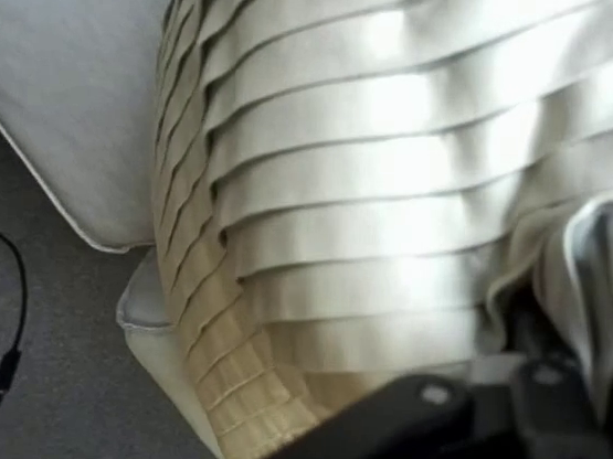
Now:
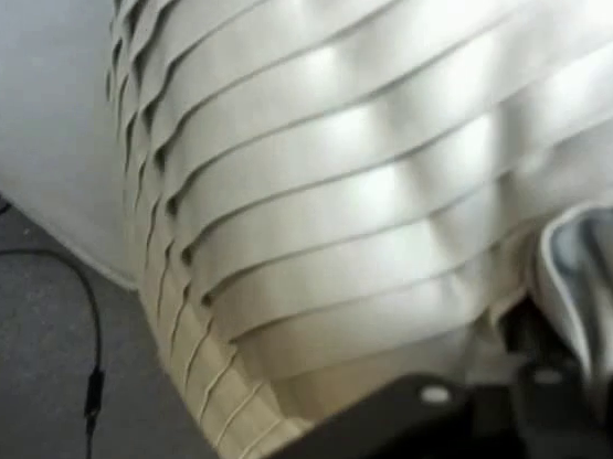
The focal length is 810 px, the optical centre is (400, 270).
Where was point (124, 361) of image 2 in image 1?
[31, 361]
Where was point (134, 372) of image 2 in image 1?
[38, 375]
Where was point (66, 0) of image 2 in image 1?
out of view
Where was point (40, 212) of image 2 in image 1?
[33, 141]
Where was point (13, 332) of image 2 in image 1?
out of view
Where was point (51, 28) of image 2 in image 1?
out of view
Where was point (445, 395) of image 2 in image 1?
on the gripper
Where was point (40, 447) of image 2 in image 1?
out of view
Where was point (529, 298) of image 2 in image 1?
moved
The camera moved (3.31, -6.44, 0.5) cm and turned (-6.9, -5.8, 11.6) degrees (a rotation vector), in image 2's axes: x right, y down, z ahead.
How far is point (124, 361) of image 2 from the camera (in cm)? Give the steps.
Same point in image 1: (31, 361)
Lens distortion: small
Without the rotation = (31, 361) rotated by (6.9, 5.8, -11.6) degrees = (144, 323)
Parallax in y = 323 - 361 = -38 px
Pixels from centre = 323 - 270 = 53 px
Depth = (focal length · move down - pixels from centre · move ahead) / parallax = (810 · (-6.44) - 53 · 0.5) / (-38) = (-5216.4 - 26.5) / (-38) = -5242.9 / (-38) = 138.0 cm
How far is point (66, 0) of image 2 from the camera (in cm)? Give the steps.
Same point in image 1: out of view, so can't triangulate
Depth by eye ≈ 40.8 cm
